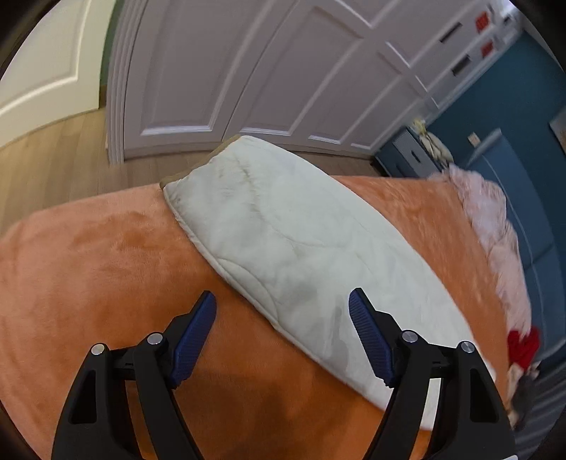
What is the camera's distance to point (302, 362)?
119 mm

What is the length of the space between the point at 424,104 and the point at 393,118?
12.98 inches

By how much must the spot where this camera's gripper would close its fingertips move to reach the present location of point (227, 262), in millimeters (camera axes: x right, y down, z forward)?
(-32, -21, -9)

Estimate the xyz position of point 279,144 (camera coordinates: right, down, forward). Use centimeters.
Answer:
(-2.5, -45.2, 99.6)

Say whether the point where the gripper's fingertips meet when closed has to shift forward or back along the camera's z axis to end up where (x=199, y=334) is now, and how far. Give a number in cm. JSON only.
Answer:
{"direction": "back", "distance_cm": 4.6}

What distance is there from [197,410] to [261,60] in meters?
0.796

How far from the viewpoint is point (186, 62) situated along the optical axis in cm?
42.4

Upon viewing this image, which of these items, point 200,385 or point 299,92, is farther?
point 299,92

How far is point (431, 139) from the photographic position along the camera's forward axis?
3.971ft

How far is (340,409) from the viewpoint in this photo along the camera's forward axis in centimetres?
11.3

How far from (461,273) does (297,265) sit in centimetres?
48.6

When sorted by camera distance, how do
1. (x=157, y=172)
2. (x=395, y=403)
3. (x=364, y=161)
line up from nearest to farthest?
(x=395, y=403) → (x=157, y=172) → (x=364, y=161)

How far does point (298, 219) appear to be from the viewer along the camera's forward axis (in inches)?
6.04

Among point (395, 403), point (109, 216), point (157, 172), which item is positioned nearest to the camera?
point (395, 403)

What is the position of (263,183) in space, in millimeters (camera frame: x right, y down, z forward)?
(-15, -40, 158)

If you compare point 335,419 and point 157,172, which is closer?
point 335,419

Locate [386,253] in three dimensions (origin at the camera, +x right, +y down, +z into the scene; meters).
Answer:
(0.094, 0.014, 0.185)

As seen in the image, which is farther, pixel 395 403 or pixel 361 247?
pixel 361 247

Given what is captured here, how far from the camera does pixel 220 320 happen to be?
0.111m

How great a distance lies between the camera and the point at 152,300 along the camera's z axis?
0.329 ft

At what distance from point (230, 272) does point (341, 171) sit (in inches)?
49.16

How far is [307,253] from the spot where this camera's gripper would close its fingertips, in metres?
0.031

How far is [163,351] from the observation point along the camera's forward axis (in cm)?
6.3

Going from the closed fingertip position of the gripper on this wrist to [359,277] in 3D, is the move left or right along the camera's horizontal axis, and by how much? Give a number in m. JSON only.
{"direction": "right", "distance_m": 0.056}

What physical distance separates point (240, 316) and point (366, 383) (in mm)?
99

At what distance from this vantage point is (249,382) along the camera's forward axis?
0.327 ft

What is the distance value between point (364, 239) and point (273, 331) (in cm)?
10.8
